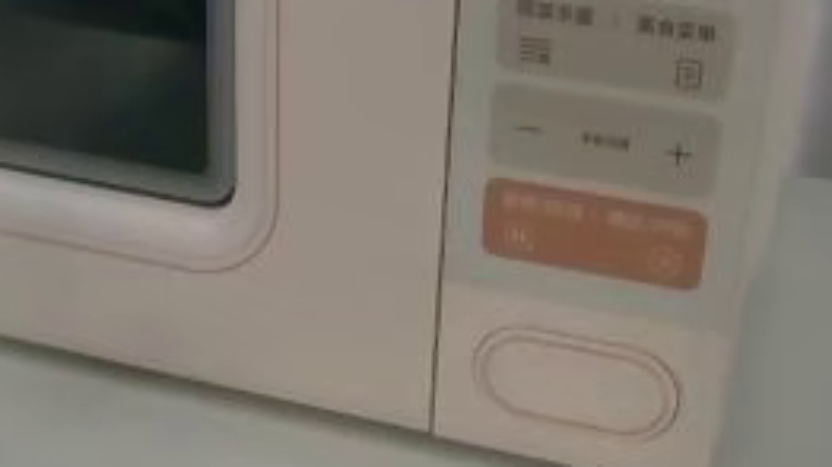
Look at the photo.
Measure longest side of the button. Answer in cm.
Best guess, 5.7 centimetres.
